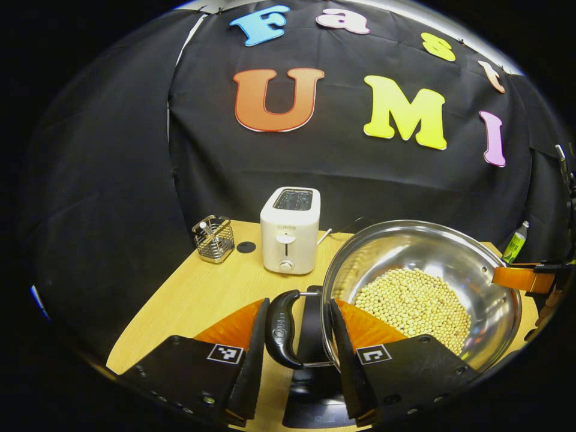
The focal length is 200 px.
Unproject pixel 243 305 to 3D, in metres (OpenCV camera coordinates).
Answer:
(-0.087, 0.190, 0.321)

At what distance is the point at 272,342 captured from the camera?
9.8 cm

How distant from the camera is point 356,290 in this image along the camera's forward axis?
0.210m

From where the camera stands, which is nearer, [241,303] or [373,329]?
[373,329]

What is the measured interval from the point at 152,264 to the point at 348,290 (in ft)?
2.347

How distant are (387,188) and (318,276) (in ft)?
1.429

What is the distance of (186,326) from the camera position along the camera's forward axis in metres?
0.252

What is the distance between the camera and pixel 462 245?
0.664ft

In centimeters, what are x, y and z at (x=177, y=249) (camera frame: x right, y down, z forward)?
(-45.7, 15.1, 68.7)

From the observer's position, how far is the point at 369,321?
9.6 cm

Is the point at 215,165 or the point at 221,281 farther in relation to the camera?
the point at 215,165

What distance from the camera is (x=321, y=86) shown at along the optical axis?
1.631ft

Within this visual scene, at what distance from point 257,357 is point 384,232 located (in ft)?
0.730

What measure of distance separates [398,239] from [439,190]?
0.548 metres

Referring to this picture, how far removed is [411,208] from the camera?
0.614 metres

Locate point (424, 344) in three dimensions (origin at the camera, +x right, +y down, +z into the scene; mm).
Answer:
(64, 71, 54)

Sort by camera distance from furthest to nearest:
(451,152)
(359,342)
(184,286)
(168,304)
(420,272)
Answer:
(451,152) → (184,286) → (168,304) → (420,272) → (359,342)

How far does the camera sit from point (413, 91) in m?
0.438

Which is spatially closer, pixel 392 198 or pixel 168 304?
pixel 168 304

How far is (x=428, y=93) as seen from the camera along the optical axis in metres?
0.420

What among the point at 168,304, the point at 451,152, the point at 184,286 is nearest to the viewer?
the point at 168,304

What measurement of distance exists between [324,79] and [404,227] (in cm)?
59.9

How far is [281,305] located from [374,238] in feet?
0.514
